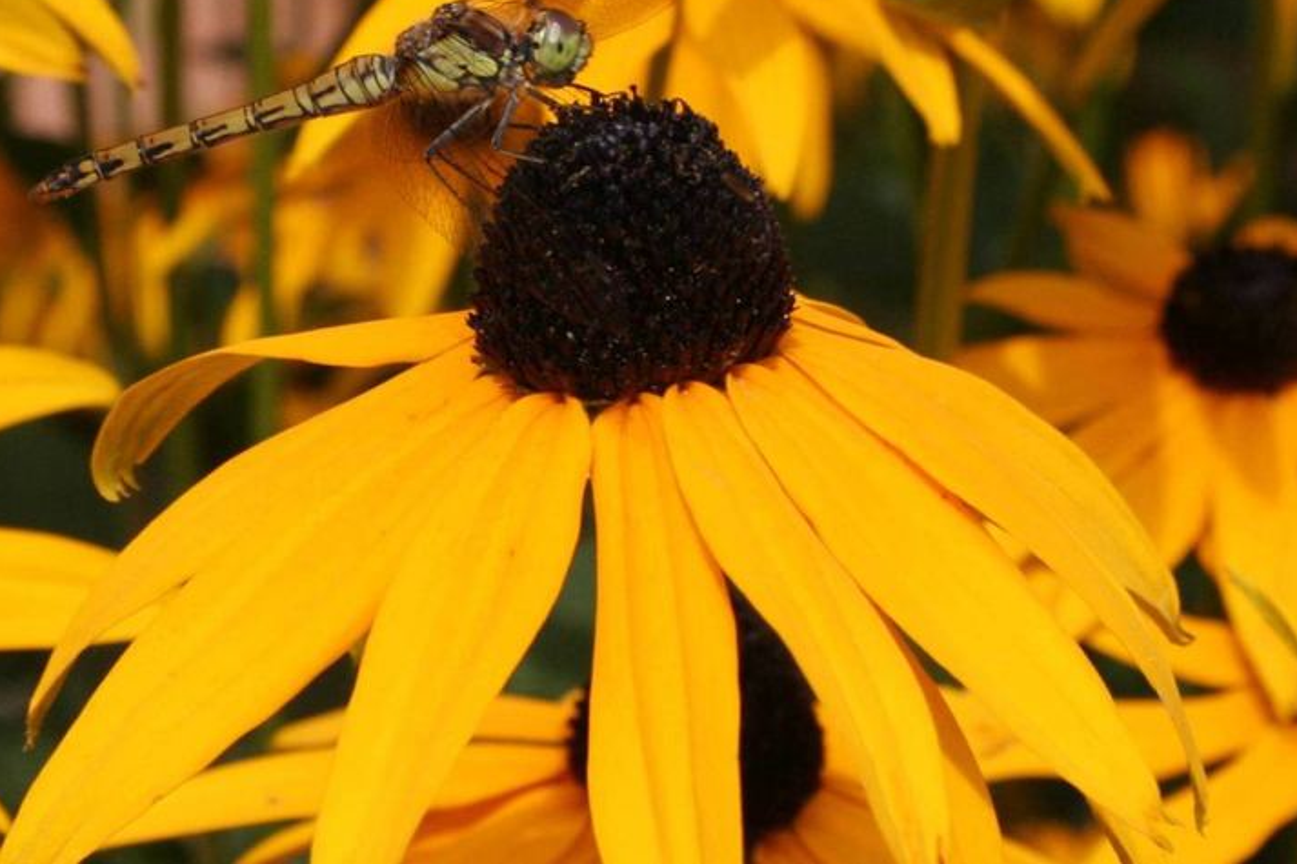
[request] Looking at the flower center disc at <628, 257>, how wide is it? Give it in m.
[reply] Approximately 0.021 m.
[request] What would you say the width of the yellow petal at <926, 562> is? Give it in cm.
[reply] It measures about 1.0 cm.
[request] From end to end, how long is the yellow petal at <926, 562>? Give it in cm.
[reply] It's 3.7 cm long.
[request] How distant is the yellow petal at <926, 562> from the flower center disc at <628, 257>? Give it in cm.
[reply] Close to 3.3 cm.
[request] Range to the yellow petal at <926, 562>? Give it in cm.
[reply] Maybe 23.3 cm.
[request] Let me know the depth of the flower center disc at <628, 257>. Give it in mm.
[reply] The flower center disc at <628, 257> sits about 253 mm away.
